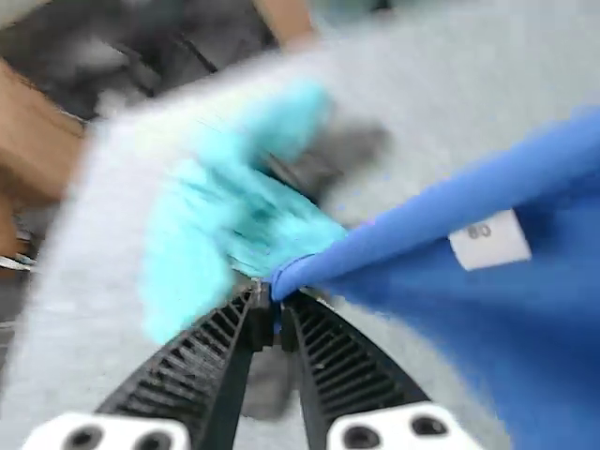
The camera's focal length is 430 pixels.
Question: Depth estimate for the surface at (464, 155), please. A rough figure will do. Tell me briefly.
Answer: Roughly 33 cm.

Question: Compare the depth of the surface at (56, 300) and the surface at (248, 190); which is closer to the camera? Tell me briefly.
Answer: Going with the surface at (248, 190).

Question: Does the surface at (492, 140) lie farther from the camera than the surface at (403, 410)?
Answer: Yes.

